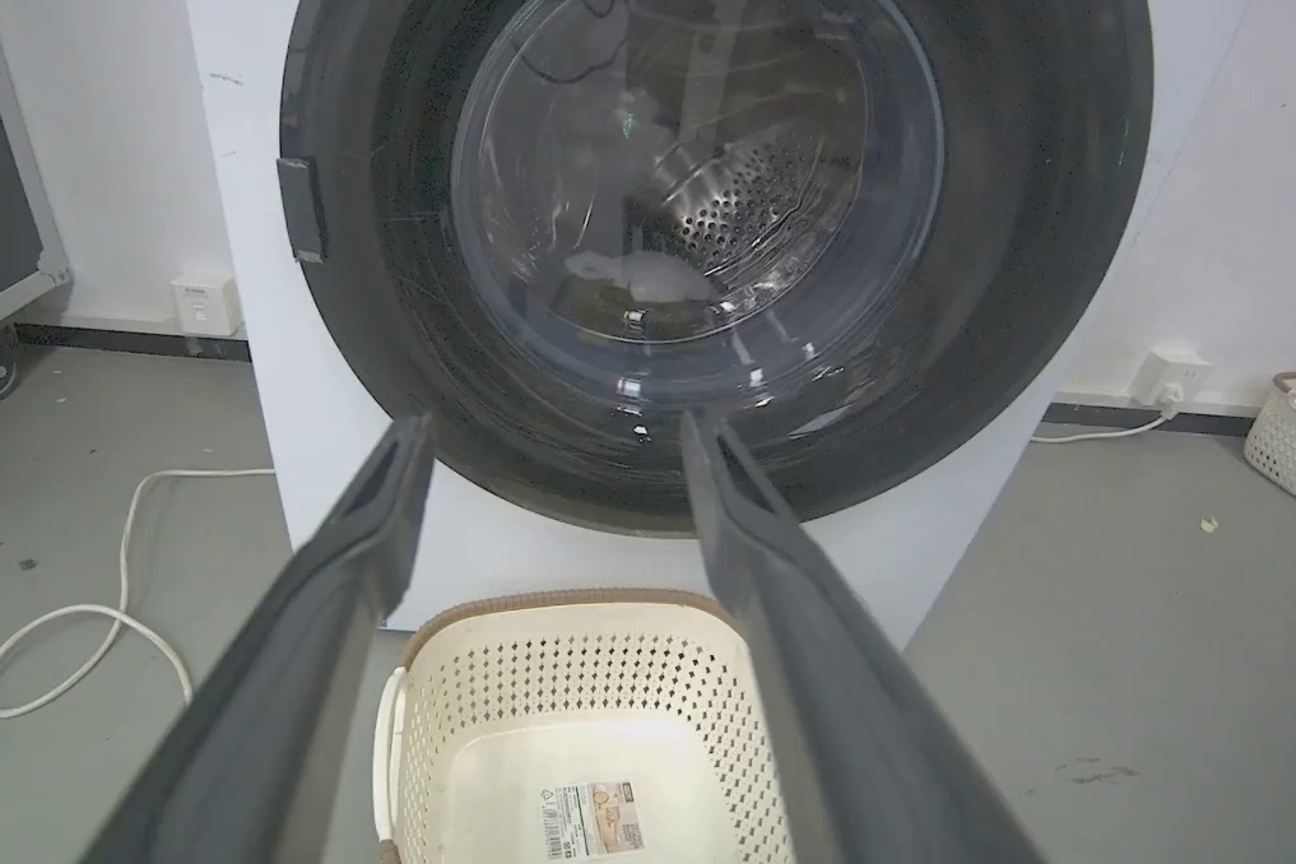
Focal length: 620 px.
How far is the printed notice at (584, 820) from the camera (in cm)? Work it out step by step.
True size ≈ 8.2 cm
Edges: (543, 826), (638, 813)
Size in the image = √((638 - 543)² + (826 - 813)²) = 96 px
Distance = focal length · true size / size in the image = 620 · 8.2 / 96 = 53.0 cm
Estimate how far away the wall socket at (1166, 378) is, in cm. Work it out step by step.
True size ≈ 10.9 cm
Edges: (1142, 365), (1197, 396)
Size in the image = √((1197 - 1142)² + (396 - 365)²) = 63 px
Distance = focal length · true size / size in the image = 620 · 10.9 / 63 = 107.3 cm
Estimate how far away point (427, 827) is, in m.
0.482
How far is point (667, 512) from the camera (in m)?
0.475
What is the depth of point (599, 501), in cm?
47.9
